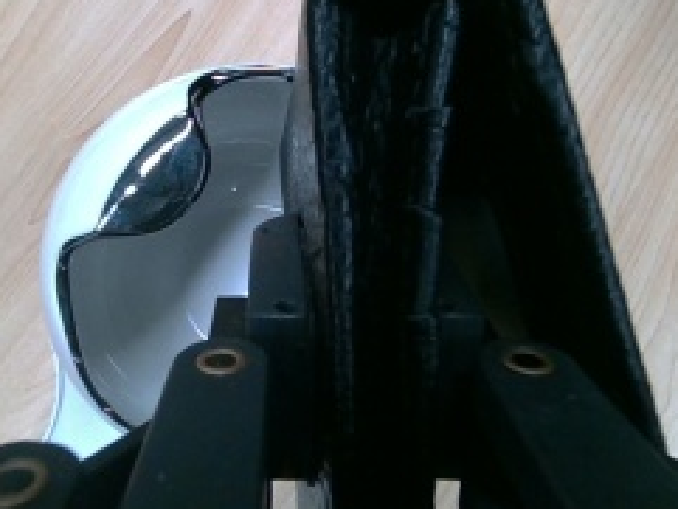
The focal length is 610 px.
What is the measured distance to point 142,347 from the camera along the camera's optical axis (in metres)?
0.236

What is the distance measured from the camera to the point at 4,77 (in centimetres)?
28.8

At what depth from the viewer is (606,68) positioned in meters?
0.310

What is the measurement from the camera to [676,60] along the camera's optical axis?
313 mm

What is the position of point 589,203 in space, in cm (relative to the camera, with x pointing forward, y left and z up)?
(8.7, -3.4, 0.7)

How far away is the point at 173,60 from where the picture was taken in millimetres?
295

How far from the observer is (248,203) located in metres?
0.269

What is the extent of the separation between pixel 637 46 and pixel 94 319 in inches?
11.28

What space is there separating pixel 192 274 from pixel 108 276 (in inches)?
3.51

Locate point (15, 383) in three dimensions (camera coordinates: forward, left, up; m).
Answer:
(0.265, 0.147, -0.059)

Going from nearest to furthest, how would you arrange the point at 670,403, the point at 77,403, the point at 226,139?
1. the point at 226,139
2. the point at 77,403
3. the point at 670,403

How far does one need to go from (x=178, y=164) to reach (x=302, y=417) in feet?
0.348

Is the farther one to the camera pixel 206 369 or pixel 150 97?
pixel 150 97

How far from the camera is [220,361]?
7.4 cm

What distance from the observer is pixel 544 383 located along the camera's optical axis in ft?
0.234

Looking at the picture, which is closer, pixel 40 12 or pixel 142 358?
pixel 142 358

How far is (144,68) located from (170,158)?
0.151 metres
